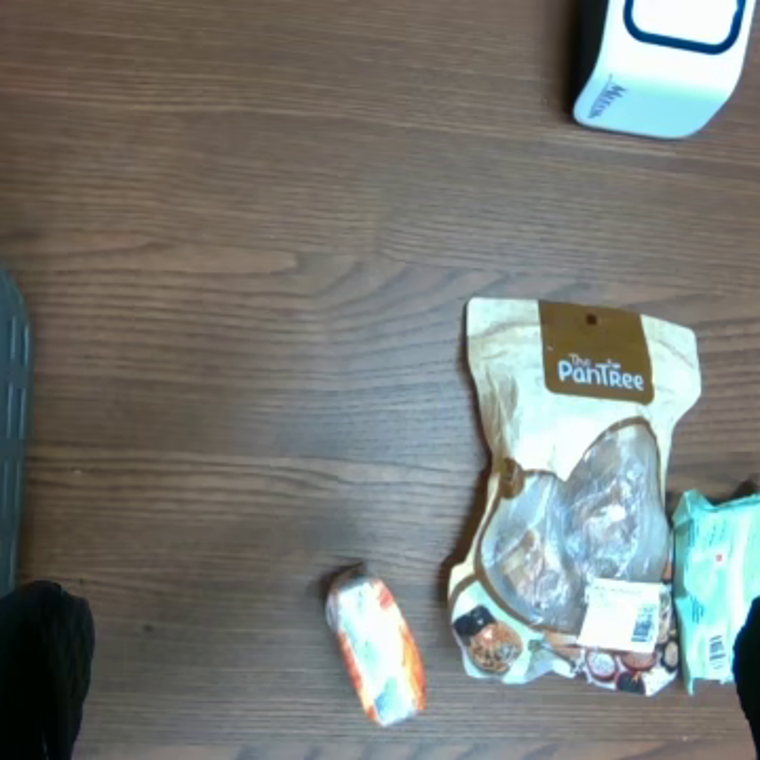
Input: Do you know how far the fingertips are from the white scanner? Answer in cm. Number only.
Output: 40.5
